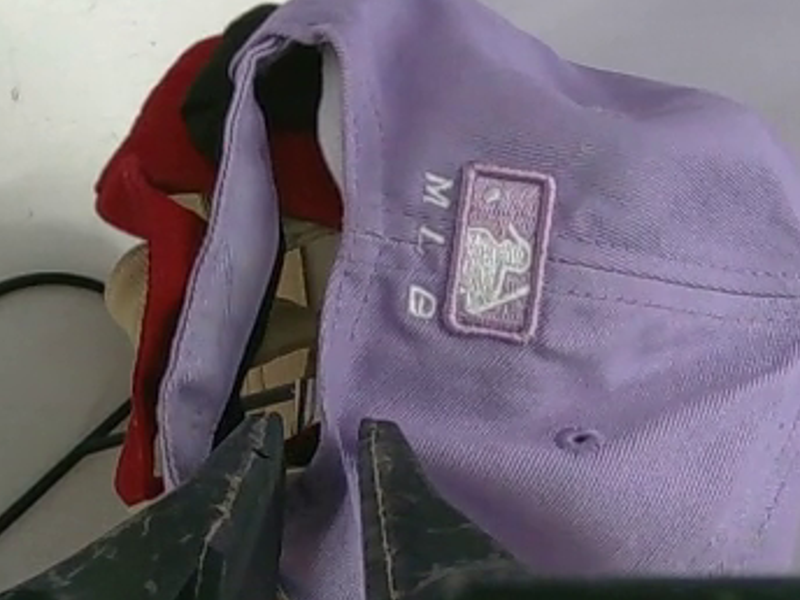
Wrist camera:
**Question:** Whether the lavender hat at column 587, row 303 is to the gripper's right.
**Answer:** Yes

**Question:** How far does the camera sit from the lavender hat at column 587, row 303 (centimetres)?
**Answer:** 17

